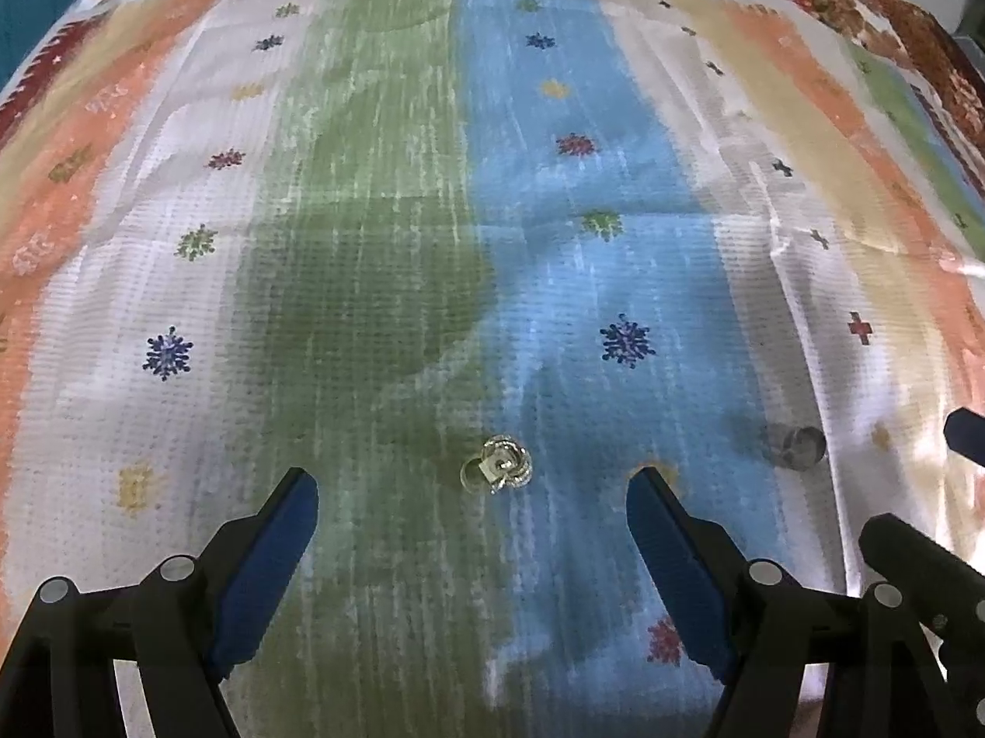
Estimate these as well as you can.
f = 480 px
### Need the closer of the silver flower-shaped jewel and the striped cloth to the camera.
the silver flower-shaped jewel

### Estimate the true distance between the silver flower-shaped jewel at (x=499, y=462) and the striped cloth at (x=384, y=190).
0.13 m

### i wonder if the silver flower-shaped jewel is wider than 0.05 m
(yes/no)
no

